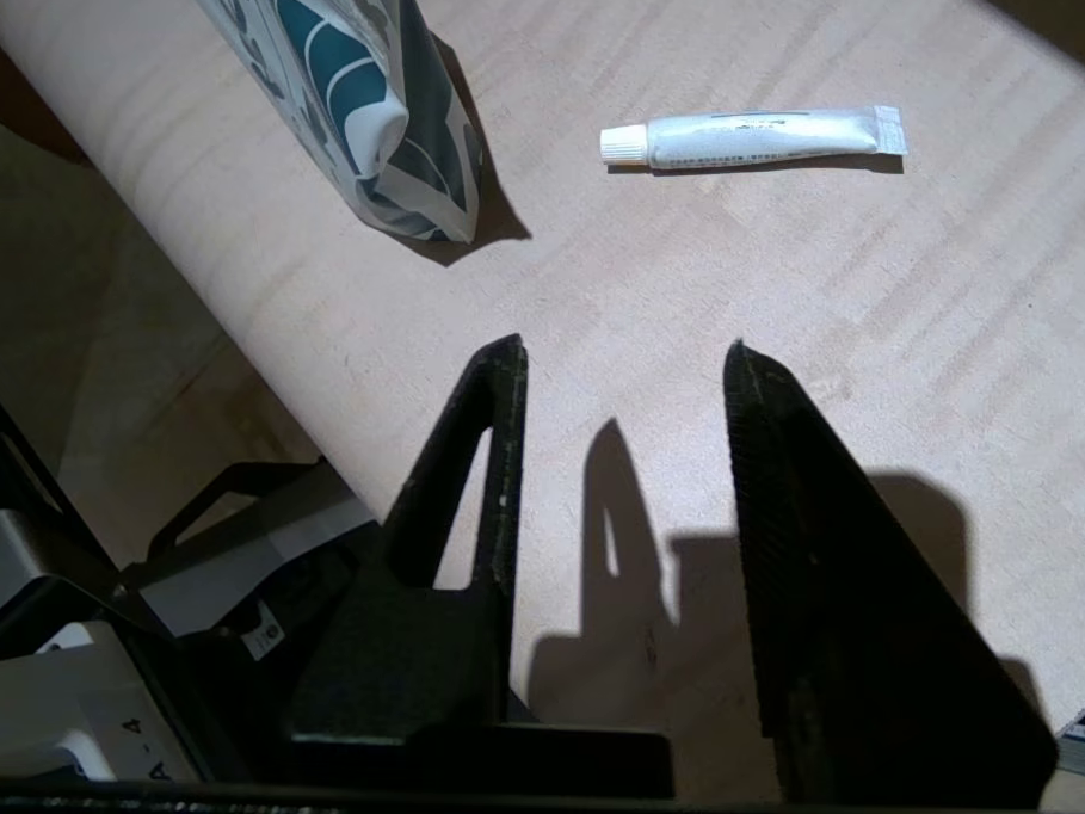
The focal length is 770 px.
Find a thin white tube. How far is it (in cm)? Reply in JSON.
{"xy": [750, 139], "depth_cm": 19.2}
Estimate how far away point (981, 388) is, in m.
0.179
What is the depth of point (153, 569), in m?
0.824
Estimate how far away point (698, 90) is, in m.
0.209
